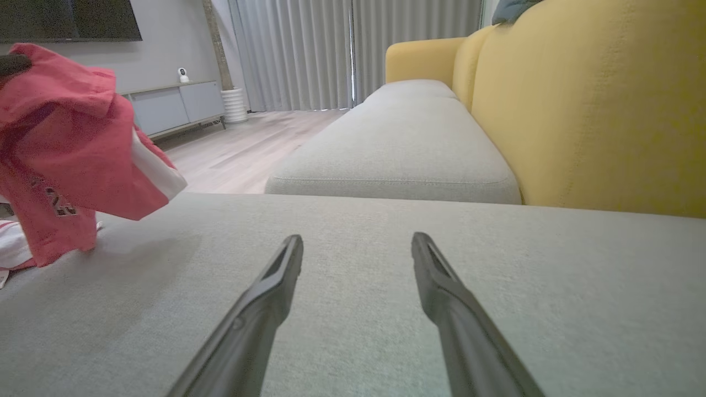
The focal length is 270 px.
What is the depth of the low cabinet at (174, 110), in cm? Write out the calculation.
Actual size ≈ 35.8 cm
Opposite edges: (170, 86), (178, 130)
Size in pixels = √((178 − 170)² + (130 − 86)²) = 45 px
Distance = focal length × actual size ÷ size in pixels = 270 × 35.8 ÷ 45 = 214.8 cm
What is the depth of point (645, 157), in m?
0.366
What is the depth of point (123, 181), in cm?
24.7
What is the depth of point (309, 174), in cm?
59.3
